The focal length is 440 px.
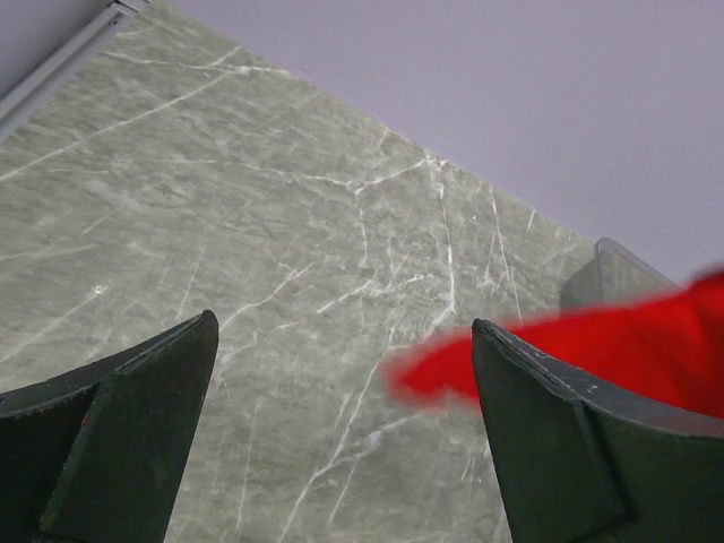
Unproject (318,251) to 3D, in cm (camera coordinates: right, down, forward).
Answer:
(-4.5, -2.4, 47.9)

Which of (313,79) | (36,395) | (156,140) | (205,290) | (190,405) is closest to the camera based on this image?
(36,395)

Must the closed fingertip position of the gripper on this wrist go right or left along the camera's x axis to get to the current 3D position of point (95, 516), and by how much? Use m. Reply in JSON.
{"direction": "left", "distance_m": 0.044}

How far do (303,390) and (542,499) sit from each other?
322 mm

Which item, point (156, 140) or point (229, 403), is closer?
point (229, 403)

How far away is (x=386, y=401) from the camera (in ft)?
1.404

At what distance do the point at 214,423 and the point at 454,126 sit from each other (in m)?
0.510

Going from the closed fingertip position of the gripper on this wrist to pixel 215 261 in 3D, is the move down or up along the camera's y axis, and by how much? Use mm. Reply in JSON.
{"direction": "up", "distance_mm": 29}

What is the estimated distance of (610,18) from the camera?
1.642 ft

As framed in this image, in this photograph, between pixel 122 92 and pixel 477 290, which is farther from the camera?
pixel 477 290

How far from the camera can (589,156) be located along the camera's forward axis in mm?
644

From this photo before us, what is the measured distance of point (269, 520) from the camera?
1.090ft

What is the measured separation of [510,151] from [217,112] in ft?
1.368

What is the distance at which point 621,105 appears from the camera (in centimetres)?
57.8

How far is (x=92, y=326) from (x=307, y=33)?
0.442 metres

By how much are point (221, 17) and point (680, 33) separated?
0.554 meters

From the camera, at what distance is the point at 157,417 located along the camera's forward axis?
0.107 meters

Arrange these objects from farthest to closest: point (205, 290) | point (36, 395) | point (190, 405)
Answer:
point (205, 290)
point (190, 405)
point (36, 395)

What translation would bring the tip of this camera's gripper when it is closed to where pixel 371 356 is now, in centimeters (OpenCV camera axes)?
(1.7, 6.5, 29.6)

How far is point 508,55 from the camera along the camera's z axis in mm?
552

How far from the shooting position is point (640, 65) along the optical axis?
1.752 feet

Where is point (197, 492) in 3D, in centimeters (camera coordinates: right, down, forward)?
(-11.9, 15.9, 31.9)

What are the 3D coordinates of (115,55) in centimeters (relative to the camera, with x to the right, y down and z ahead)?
(-26.8, -23.9, 47.9)

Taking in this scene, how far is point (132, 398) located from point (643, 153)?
0.725 metres

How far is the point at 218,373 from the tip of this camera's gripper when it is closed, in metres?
0.253

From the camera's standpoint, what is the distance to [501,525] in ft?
1.378

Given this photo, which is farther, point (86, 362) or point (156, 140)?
point (156, 140)
